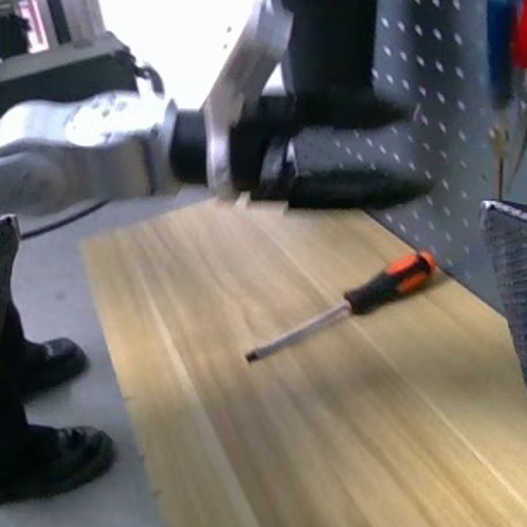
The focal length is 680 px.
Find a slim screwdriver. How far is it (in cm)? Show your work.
Location: (411, 272)
Endpoints: (251, 350), (435, 262)
Apparent size = √((435 − 251)² + (350 − 262)²) = 204 px
True size ≈ 17.4 cm
Distance = focal length × true size / apparent size = 680 × 17.4 / 204 = 58.0 cm
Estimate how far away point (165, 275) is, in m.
0.68
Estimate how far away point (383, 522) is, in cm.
37.1
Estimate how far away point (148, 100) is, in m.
0.42
